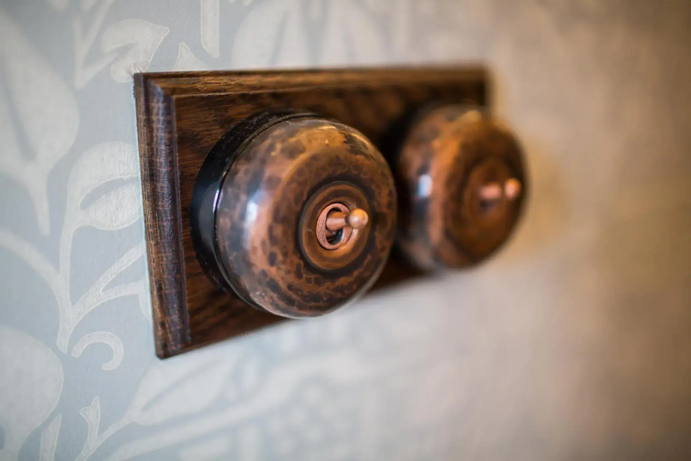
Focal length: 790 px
Input: Is the dark wood mounting plate at (206, 120)'s width under 24cm? (yes/no)
Output: Yes
Input: Distance of the dark wood mounting plate at (206, 120) from the lens? Reply in plain English.
Output: Its depth is about 30.5cm.
